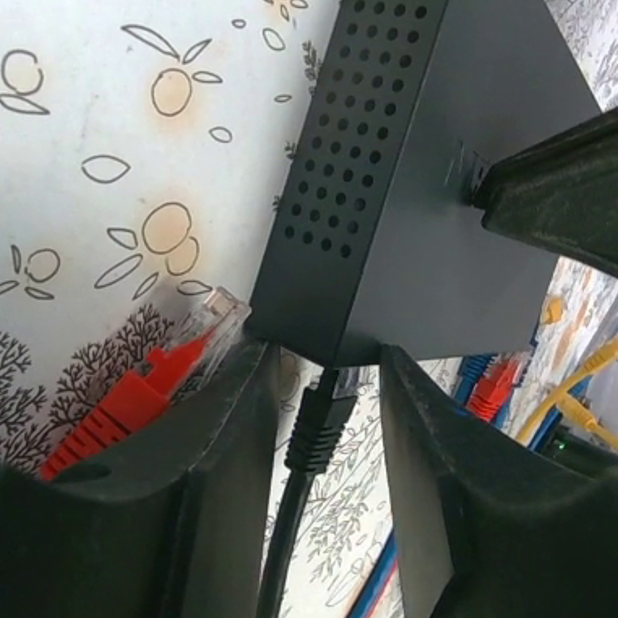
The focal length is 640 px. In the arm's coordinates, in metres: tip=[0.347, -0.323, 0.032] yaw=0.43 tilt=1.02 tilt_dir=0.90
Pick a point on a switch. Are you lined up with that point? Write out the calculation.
Switch: pixel (427, 159)
Where the gripper would land if lowered straight down: (279, 336)
Gap right in the image ~ 0.021 m
Gap up in the image ~ 0.044 m
Image right, in the arm's axes = (cos(yaw), sin(yaw)) = (cos(0.43), sin(0.43)) = (0.909, 0.417)
Image up, in the arm's axes = (-sin(yaw), cos(yaw)) = (-0.417, 0.909)
Move = gap right * image right + gap up * image up = 0.021 * (0.909, 0.417) + 0.044 * (-0.417, 0.909) = (0.001, 0.049) m
Goal = tip + move = (0.347, -0.323) + (0.001, 0.049) = (0.348, -0.274) m
Distance to move = sqrt(0.001**2 + 0.049**2) = 0.049 m
Lined up (within 0.02 m)? 0.049 >= 0.02, so no
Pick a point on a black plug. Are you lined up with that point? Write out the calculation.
Black plug: pixel (320, 427)
Where the gripper would land if lowered straight down: (279, 336)
Gap right in the image ~ -0.003 m
Gap up in the image ~ -0.019 m
Image right, in the arm's axes = (cos(yaw), sin(yaw)) = (cos(0.43), sin(0.43)) = (0.909, 0.417)
Image up, in the arm's axes = (-sin(yaw), cos(yaw)) = (-0.417, 0.909)
Move = gap right * image right + gap up * image up = -0.003 * (0.909, 0.417) + (-0.019) * (-0.417, 0.909) = (0.005, -0.019) m
Goal = tip + move = (0.347, -0.323) + (0.005, -0.019) = (0.352, -0.342) m
Distance to move = sqrt(0.005**2 + (-0.019)**2) = 0.01965 m
Lined up (within 0.02 m)? 0.01965 < 0.02, so yes
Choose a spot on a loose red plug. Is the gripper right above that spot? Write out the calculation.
Loose red plug: pixel (167, 378)
Where the gripper would land if lowered straight down: (279, 336)
Gap right in the image ~ -0.043 m
Gap up in the image ~ 0.017 m (as if seen from straight overhead; perspective puts the point's pixel below the landing spot)
Image right, in the arm's axes = (cos(yaw), sin(yaw)) = (cos(0.43), sin(0.43)) = (0.909, 0.417)
Image up, in the arm's axes = (-sin(yaw), cos(yaw)) = (-0.417, 0.909)
Move = gap right * image right + gap up * image up = -0.043 * (0.909, 0.417) + 0.017 * (-0.417, 0.909) = (-0.046, -0.002) m
Goal = tip + move = (0.347, -0.323) + (-0.046, -0.002) = (0.301, -0.325) m
Distance to move = sqrt((-0.046)**2 + (-0.002)**2) = 0.046 m
Lined up (within 0.02 m)? 0.046 >= 0.02, so no
